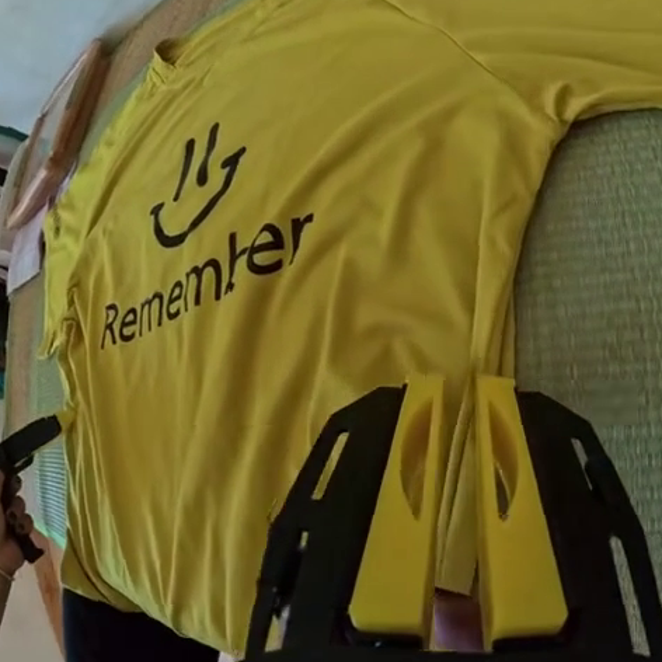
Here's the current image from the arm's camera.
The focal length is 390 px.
Between the point at (x=229, y=379) and the point at (x=131, y=219), the lens is nearest to the point at (x=229, y=379).
By my estimate, the point at (x=452, y=154) is 9.2 in from the camera.
In the real scene, the point at (x=264, y=56) and the point at (x=191, y=275) are separated by 9.7 in, point to point.
The distance from the point at (x=267, y=403) to the point at (x=452, y=154) is 8.2 in.
Relative to the camera, the point at (x=267, y=403) sits at a depth of 11.3 in.
Relative to the camera, the point at (x=152, y=536) sits at a depth of 14.3 in.
The Euclidean distance from the point at (x=229, y=379) to the point at (x=131, y=219) measures 12.1 in.
The z-distance from the camera to the point at (x=191, y=275) is 14.7 in.
